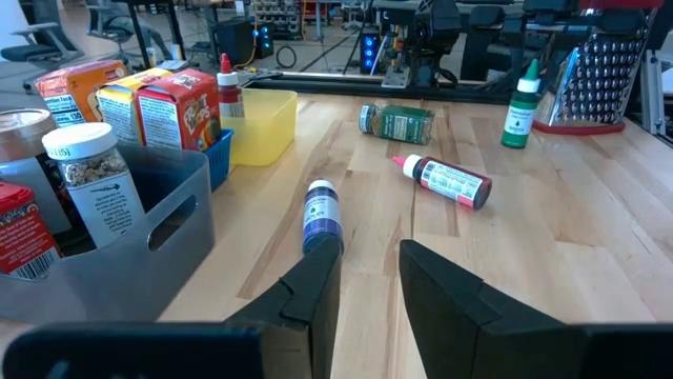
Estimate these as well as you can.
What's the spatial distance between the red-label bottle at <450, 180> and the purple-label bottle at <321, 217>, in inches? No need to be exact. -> roughly 7 in
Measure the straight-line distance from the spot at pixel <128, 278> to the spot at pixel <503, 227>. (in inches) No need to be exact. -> roughly 14 in
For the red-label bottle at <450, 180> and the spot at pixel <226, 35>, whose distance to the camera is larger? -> the spot at pixel <226, 35>
